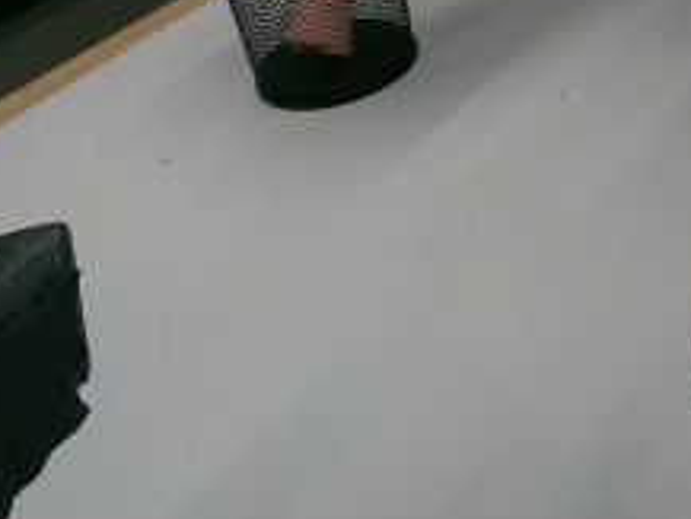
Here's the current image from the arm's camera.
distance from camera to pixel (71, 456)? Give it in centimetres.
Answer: 20.1
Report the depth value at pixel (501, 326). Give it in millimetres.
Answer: 201
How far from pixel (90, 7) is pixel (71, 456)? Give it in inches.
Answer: 70.8
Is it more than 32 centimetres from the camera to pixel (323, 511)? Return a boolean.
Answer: False
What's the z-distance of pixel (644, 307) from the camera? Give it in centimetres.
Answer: 19.4
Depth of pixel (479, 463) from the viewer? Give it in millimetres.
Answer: 170
